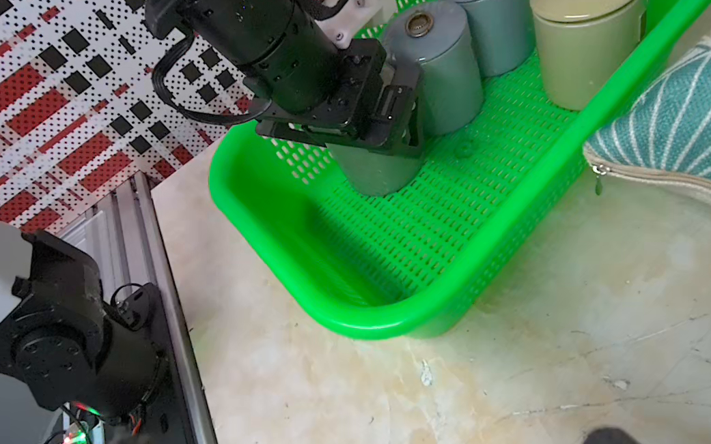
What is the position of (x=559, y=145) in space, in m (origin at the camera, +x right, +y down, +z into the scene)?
(0.117, -0.041, 0.259)

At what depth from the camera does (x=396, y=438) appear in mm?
304

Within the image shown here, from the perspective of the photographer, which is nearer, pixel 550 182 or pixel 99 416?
pixel 550 182

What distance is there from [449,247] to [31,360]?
298 millimetres

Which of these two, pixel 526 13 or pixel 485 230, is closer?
pixel 485 230

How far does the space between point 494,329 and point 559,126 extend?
17.7cm

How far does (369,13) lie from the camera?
346mm

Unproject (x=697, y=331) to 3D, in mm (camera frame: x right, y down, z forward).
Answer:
(201, 59, 267)

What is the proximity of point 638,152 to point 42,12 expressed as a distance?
55.4 centimetres

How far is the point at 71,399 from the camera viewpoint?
330 mm

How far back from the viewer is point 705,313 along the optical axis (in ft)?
0.888

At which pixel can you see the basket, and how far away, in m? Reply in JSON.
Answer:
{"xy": [385, 318], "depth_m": 0.243}

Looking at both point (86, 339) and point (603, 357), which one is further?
point (86, 339)

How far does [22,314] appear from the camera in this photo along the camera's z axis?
29.1cm

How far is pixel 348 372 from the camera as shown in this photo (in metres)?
0.344

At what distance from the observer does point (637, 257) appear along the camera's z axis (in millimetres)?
304

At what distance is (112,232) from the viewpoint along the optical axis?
561 mm

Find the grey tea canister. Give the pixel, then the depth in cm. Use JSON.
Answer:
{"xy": [375, 172], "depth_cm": 39.6}

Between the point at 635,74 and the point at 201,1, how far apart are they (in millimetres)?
249
